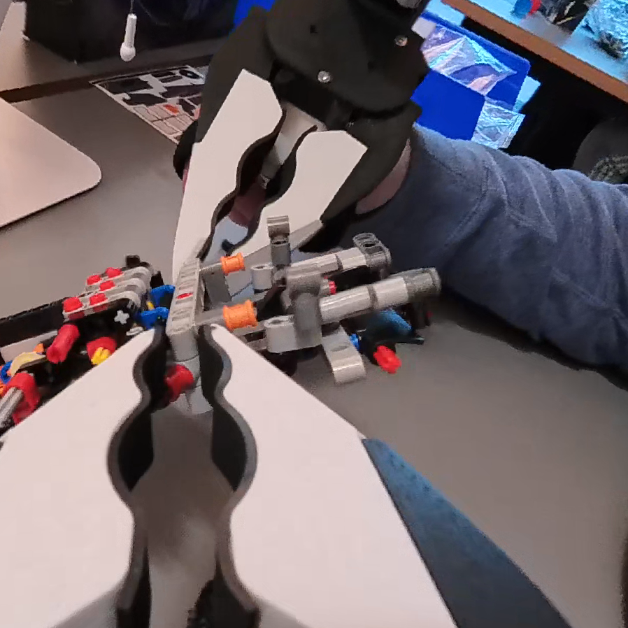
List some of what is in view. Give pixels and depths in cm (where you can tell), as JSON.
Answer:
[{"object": "grey holed beam", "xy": [183, 299], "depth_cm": 15.9}, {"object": "red pin", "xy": [175, 381]}, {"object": "blue sleeve", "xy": [604, 263], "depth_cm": 45.3}]

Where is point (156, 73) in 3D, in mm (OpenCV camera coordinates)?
(-171, -252, 614)

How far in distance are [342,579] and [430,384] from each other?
355 mm

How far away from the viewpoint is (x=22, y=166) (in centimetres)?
39.8

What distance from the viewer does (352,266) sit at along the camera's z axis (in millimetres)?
177

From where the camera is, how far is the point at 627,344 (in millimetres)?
480

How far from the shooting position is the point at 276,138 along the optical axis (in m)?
0.260

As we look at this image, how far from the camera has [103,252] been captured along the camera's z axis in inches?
14.72

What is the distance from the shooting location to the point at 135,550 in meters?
0.068

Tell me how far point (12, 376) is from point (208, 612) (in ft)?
0.464

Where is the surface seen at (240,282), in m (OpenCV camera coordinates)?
(-0.029, -0.011, 0.215)

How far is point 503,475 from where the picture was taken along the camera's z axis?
379 millimetres

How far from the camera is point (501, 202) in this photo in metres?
0.404
